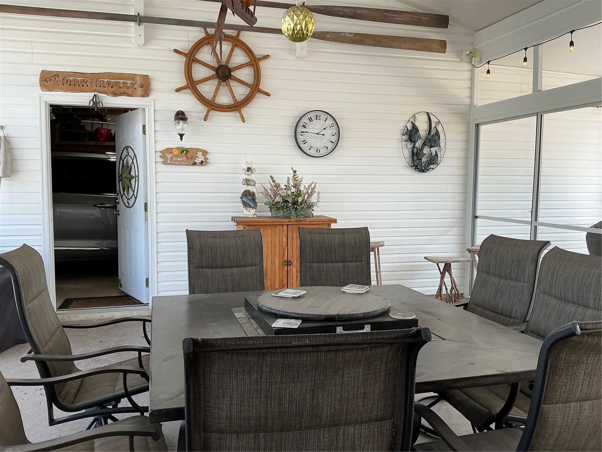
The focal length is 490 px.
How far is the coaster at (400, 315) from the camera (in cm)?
214.2
